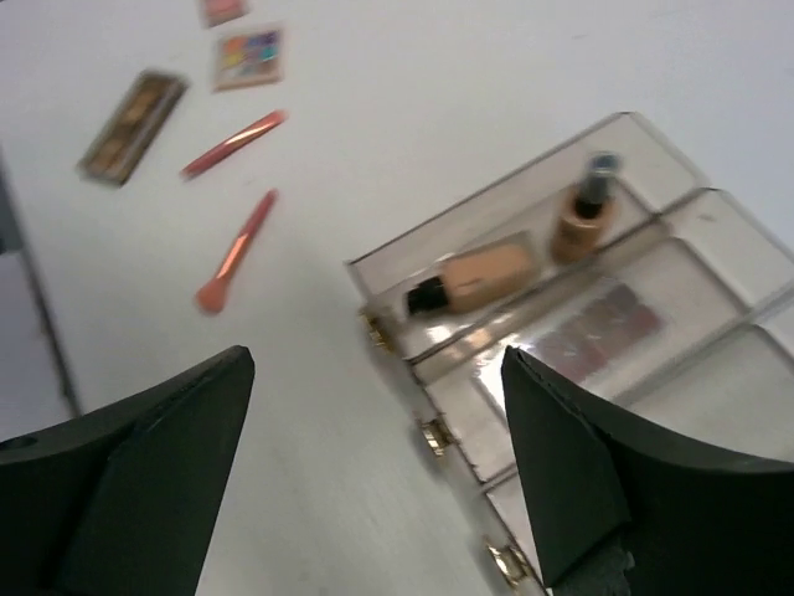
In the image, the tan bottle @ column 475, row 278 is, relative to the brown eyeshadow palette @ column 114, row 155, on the right.
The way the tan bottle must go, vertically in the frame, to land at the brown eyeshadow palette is up.
